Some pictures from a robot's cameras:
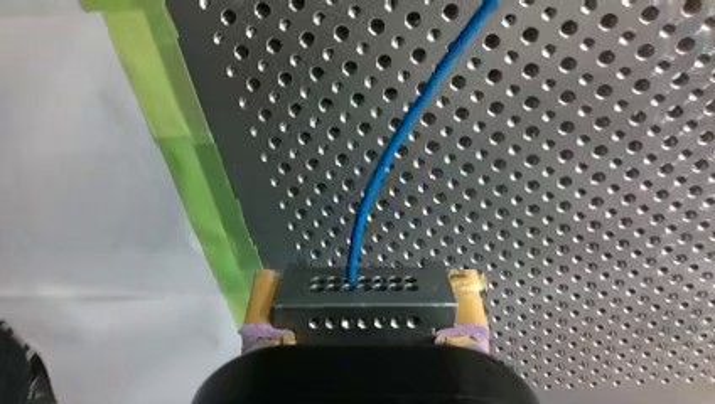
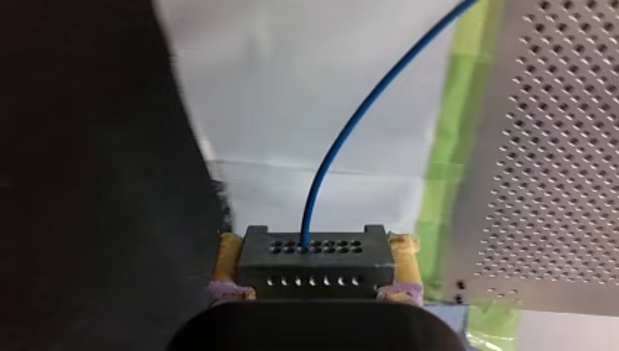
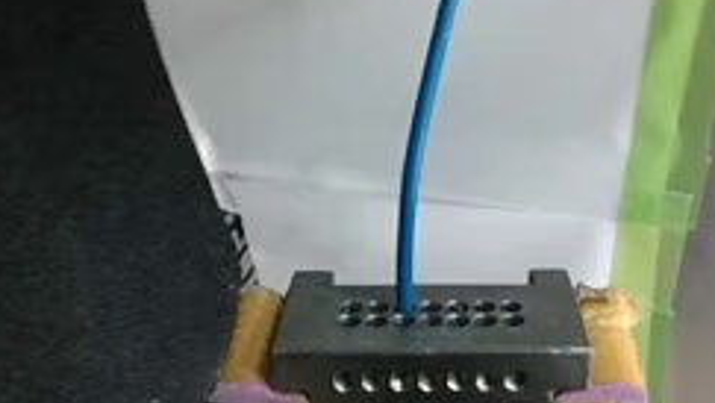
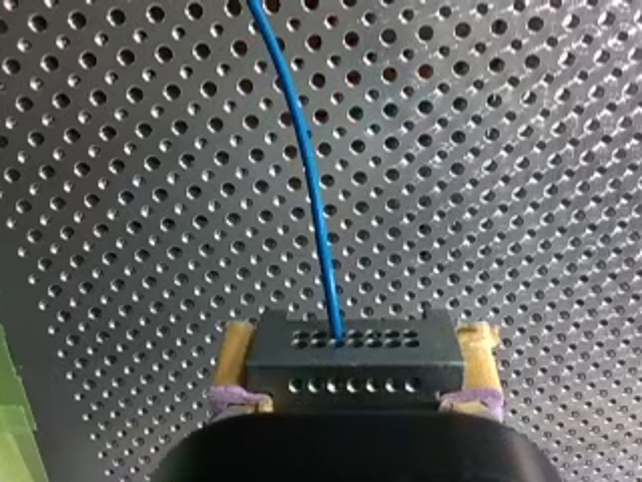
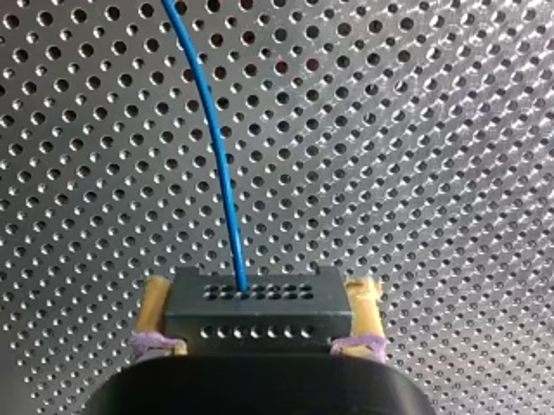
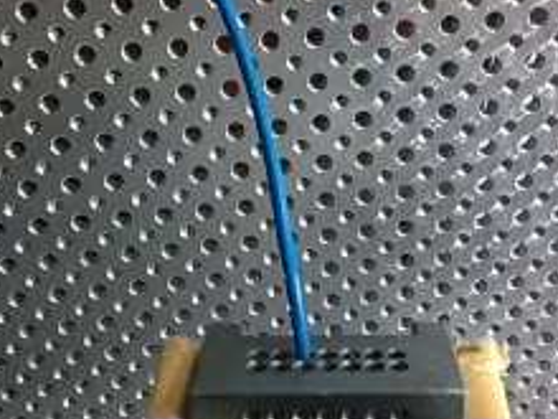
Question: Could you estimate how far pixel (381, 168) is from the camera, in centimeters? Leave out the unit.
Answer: 37.4

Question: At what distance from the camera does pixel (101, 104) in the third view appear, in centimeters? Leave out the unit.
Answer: 51.8

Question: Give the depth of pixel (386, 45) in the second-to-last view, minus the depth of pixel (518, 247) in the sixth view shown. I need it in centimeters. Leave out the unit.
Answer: -5.5

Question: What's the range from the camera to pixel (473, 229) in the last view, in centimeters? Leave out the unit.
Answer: 39.1

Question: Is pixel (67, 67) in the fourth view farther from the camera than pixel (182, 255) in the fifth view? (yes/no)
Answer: no

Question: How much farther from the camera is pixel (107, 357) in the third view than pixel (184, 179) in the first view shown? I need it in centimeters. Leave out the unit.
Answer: 16.9

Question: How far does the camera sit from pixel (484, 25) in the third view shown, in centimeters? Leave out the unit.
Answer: 45.5

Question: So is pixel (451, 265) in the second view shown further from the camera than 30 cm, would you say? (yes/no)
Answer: yes

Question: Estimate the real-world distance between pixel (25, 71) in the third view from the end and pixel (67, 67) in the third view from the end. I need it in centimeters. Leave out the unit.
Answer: 2.2

